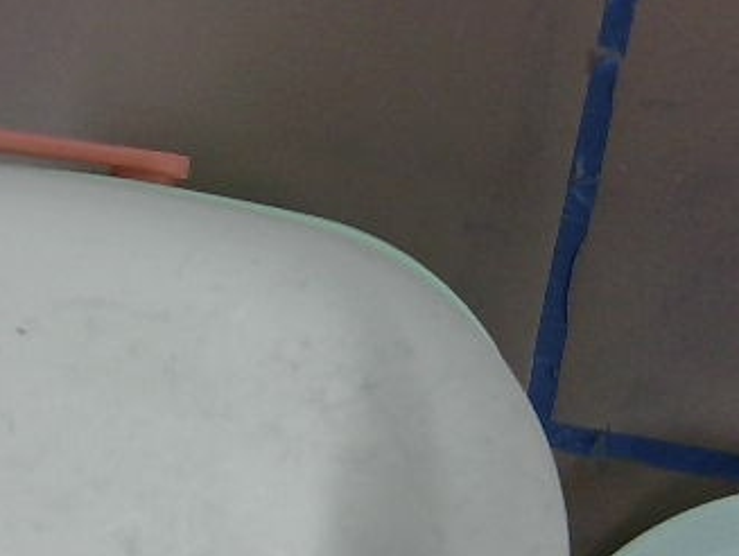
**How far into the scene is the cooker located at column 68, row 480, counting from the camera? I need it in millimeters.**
185

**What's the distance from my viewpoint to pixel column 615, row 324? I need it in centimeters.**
37.9

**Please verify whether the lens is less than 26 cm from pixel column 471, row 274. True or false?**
False

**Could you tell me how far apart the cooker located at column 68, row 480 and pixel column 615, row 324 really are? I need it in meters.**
0.241

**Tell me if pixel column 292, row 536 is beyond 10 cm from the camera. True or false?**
True

